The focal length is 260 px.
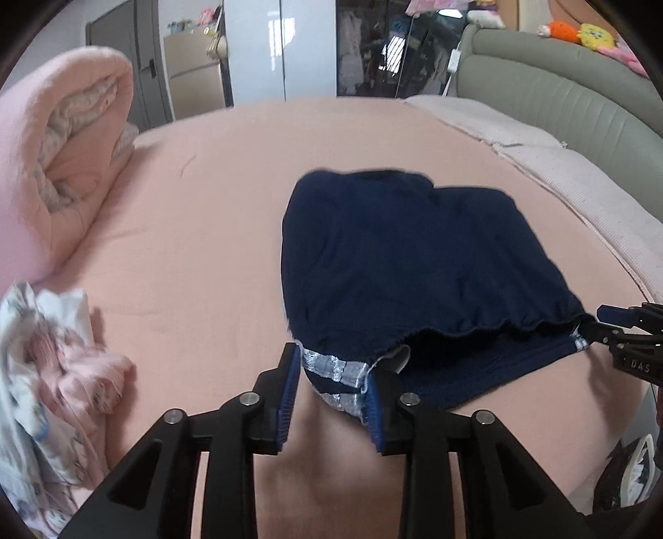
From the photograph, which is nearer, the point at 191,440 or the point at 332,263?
the point at 191,440

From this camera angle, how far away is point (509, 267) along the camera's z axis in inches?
8.02

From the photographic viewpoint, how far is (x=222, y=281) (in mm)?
214

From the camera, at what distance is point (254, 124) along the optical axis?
1.989ft

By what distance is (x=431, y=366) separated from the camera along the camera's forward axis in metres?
0.150

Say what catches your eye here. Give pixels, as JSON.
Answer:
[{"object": "rolled pink quilt", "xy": [54, 166]}]

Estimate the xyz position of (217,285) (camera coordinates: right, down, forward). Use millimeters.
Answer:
(-97, 2, 211)

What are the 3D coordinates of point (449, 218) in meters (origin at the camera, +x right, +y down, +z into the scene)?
(0.135, -0.072, 0.254)

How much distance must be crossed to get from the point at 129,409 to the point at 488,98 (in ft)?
4.792

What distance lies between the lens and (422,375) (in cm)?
14.7

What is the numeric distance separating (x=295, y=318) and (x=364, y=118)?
0.665 m

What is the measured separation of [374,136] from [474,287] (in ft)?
1.474

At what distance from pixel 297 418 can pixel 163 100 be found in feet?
8.122

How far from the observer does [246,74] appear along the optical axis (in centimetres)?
122.9

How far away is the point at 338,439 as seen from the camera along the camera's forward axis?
5.03 inches

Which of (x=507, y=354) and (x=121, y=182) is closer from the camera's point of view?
(x=507, y=354)

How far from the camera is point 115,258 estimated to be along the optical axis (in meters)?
0.248

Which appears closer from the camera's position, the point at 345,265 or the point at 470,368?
the point at 470,368
